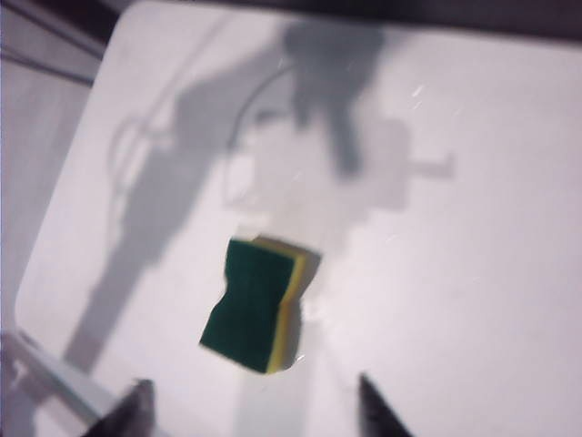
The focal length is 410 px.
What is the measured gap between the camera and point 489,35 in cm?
33.6

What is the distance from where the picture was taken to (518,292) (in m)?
0.30

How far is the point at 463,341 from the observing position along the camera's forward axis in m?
0.31

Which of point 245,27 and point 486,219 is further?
point 245,27

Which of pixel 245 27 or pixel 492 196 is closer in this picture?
pixel 492 196

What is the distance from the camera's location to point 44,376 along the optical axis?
1.606 ft

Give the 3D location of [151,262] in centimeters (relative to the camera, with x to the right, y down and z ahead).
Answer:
(-16.1, 5.0, 46.0)

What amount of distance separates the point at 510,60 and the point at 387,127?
4.13 inches

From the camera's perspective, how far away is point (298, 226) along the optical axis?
1.258 ft

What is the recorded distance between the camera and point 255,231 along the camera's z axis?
15.92 inches

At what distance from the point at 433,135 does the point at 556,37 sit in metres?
0.11

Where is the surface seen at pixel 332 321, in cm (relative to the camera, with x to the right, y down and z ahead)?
(3.1, 9.0, 35.4)

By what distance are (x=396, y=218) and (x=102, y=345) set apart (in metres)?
0.36

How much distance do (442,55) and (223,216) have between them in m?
0.25

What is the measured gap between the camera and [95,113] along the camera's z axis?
0.55 metres

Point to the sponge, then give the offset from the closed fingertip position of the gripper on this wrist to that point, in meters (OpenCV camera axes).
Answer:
(256,306), offset (-0.024, 0.038, 0.254)

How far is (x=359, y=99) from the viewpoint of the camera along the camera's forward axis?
37.7cm

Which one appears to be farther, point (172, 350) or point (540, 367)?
point (172, 350)
